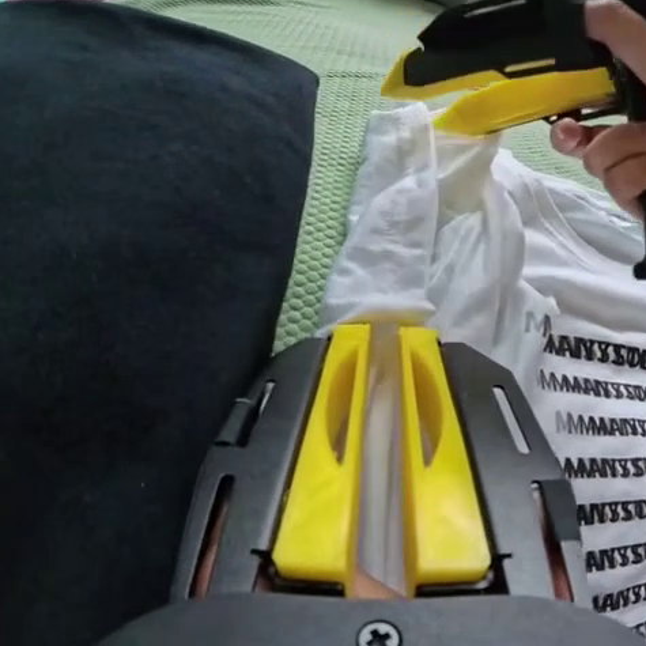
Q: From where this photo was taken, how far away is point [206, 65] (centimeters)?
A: 18.4 centimeters
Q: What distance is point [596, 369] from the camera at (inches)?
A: 9.9 inches
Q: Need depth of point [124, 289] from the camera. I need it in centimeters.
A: 12.8 centimeters
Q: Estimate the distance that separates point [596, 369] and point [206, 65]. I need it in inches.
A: 13.5 inches
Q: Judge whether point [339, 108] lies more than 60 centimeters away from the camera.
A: nope
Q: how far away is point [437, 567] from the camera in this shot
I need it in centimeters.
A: 5.8 centimeters
